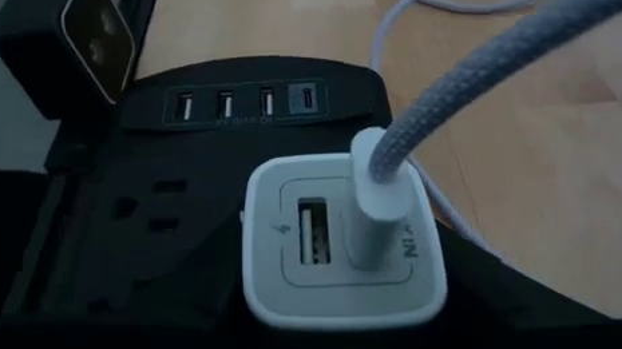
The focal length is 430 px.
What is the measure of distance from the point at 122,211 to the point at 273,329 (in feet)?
0.276

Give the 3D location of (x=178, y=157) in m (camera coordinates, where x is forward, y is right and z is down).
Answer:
(0.144, -0.045, -0.006)

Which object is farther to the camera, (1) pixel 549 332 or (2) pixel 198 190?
(2) pixel 198 190

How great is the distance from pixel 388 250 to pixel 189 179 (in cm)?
8.4

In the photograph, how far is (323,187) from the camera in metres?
0.084

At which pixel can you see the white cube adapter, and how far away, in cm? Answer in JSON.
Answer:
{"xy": [345, 241], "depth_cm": 7.9}

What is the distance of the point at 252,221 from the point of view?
8.1 cm

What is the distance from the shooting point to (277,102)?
15.6 centimetres

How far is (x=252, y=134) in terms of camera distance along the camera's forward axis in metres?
0.149

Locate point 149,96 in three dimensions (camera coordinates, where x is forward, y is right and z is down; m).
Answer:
(0.158, -0.062, -0.029)

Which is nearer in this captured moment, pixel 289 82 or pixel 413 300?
pixel 413 300

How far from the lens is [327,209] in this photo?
83mm

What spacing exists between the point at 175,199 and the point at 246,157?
0.027 meters

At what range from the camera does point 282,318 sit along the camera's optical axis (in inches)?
2.81

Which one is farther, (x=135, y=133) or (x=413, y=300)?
(x=135, y=133)

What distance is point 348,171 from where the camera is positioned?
85 millimetres

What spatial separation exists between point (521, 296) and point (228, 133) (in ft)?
0.356

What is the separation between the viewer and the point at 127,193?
0.135 metres
